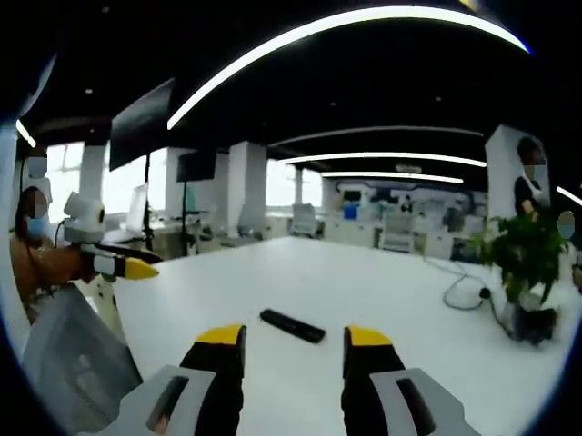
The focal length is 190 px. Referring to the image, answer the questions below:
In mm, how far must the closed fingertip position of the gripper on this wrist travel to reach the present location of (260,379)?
199

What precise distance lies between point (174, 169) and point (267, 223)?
2.382 meters

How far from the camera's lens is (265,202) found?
4.326 metres

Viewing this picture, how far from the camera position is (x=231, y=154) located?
13.347 ft

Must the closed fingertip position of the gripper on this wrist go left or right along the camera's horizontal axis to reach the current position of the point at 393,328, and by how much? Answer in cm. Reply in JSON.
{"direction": "right", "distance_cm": 20.8}

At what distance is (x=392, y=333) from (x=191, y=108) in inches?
127.99

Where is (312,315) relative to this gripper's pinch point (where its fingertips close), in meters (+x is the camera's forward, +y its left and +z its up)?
(0.289, -0.033, -0.134)

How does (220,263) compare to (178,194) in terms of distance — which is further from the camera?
(178,194)

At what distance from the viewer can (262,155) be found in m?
4.163

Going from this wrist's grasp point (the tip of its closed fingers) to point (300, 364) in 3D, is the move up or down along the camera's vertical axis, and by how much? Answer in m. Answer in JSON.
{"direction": "down", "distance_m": 0.159}

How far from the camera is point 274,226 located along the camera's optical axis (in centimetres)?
360.7

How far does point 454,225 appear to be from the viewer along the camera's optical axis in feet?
7.840

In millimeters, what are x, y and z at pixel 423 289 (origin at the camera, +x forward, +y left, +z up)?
(518, -434, -185)

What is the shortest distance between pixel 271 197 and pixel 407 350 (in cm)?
465.4

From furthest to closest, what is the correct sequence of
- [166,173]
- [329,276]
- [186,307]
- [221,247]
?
[166,173] > [221,247] > [329,276] > [186,307]

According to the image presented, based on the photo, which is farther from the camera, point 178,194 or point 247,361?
point 178,194

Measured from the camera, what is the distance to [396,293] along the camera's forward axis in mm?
510

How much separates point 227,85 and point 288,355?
3.023 meters

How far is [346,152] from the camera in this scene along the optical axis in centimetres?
421.0

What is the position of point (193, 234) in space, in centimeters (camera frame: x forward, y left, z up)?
(221.4, 126.8, -1.2)

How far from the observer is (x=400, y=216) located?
236.6 centimetres

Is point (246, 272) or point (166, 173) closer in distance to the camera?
point (246, 272)

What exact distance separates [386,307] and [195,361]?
494 millimetres

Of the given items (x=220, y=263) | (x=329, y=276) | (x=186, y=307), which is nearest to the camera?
(x=186, y=307)

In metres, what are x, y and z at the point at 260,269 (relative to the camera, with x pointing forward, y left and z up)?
(0.706, 0.122, -0.133)

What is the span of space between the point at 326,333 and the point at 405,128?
3.957m

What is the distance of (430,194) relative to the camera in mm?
3192
